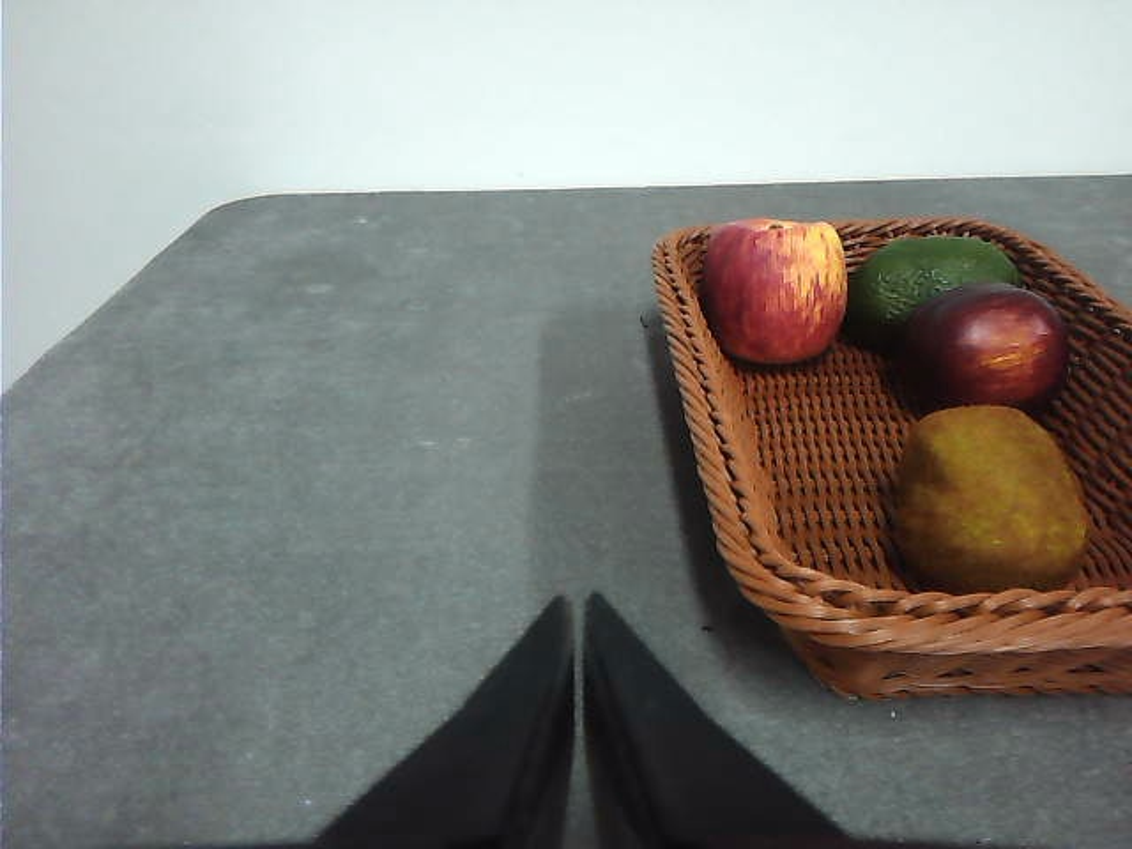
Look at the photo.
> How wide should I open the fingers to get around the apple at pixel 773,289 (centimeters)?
About 6.8cm, judging by the image.
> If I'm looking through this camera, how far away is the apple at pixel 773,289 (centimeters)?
Close to 37.0cm.
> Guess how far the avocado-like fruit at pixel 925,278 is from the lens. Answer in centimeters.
The avocado-like fruit at pixel 925,278 sits about 38.4cm away.
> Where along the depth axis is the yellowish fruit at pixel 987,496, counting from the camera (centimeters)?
Approximately 25.0cm.
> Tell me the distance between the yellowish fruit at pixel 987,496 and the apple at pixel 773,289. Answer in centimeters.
Estimated: 15.2cm.
